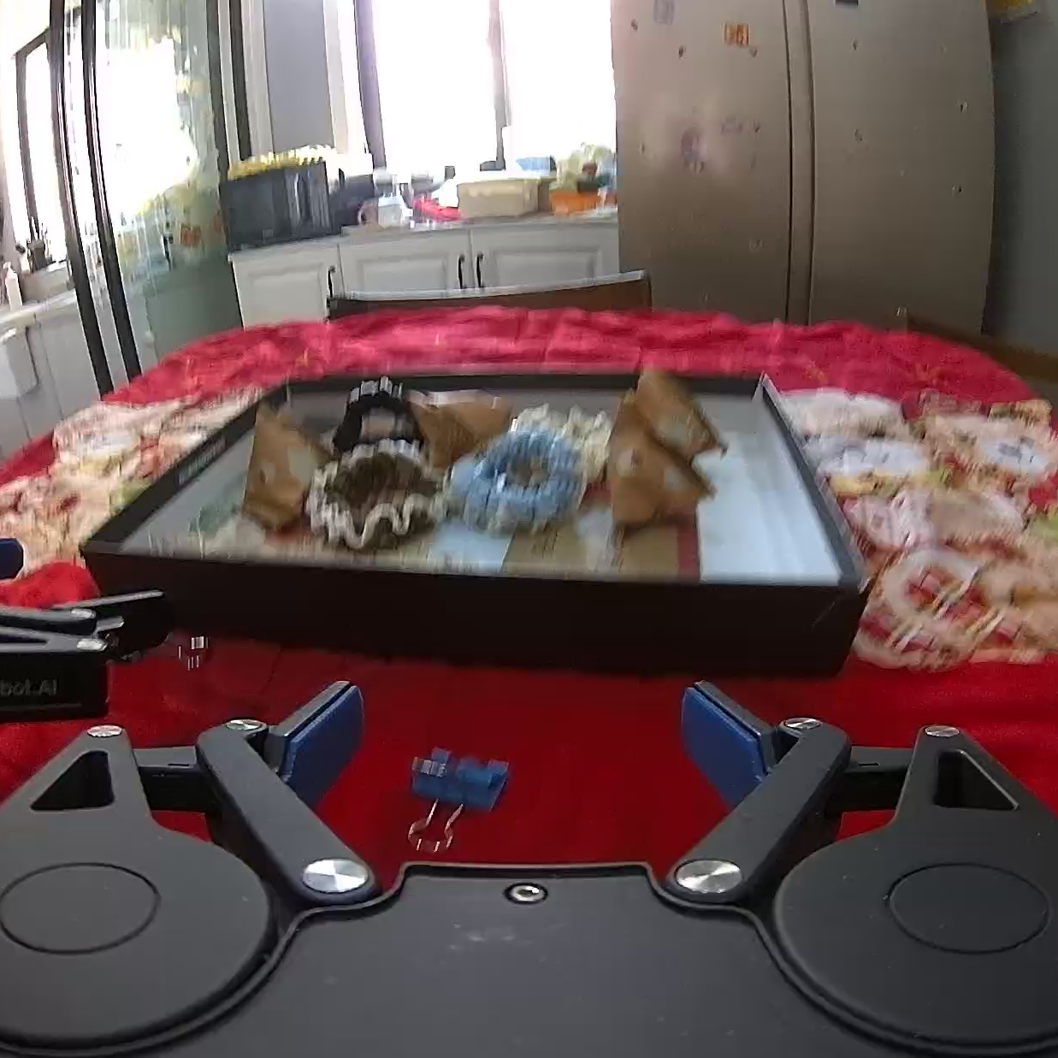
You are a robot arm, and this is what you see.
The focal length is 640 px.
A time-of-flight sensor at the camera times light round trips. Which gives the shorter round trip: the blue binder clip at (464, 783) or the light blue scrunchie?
The blue binder clip
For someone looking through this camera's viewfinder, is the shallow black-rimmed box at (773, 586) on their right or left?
Right
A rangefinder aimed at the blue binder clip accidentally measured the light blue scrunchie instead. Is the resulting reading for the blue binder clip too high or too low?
Too high
